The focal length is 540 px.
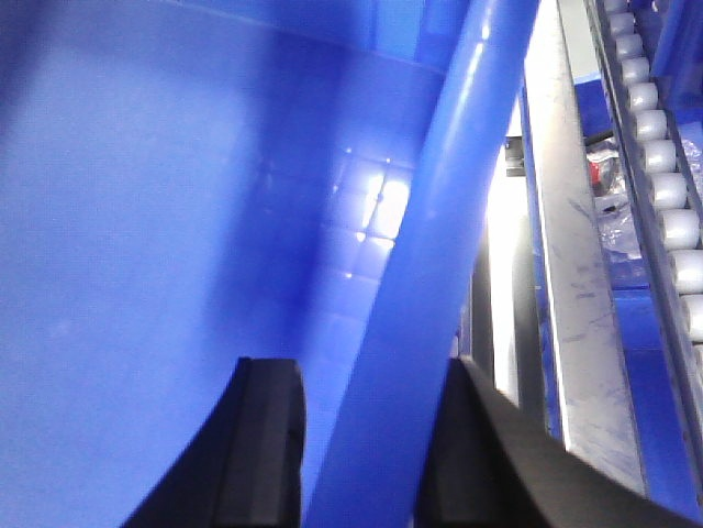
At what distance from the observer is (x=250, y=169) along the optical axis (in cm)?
27.9

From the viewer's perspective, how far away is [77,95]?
0.962ft

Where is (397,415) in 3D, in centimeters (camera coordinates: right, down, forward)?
(0.8, 2.9, 9.1)

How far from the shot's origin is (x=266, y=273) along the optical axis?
267 millimetres

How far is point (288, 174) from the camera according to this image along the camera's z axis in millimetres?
282

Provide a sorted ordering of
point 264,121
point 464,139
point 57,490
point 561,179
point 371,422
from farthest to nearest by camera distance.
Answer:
1. point 561,179
2. point 264,121
3. point 57,490
4. point 464,139
5. point 371,422

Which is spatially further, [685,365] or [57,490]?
[685,365]

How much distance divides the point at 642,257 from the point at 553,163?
96 millimetres

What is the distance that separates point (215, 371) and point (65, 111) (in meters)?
0.16

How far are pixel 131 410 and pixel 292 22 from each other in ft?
0.73

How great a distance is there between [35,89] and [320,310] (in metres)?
0.20

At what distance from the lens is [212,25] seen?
315mm

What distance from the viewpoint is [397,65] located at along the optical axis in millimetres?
308

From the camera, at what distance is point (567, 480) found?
0.229ft

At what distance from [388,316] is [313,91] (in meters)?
0.22

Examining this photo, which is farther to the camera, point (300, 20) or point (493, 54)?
point (300, 20)

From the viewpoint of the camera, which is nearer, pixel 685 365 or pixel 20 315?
pixel 20 315

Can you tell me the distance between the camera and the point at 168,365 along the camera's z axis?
0.825ft

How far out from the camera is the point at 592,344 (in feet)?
0.97

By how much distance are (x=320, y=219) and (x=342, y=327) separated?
0.06 metres

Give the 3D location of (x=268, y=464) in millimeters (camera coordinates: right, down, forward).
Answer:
(-12, 31, 77)

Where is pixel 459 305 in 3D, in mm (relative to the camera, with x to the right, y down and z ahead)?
(22, 12, 110)

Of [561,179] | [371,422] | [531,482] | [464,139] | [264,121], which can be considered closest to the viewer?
[531,482]
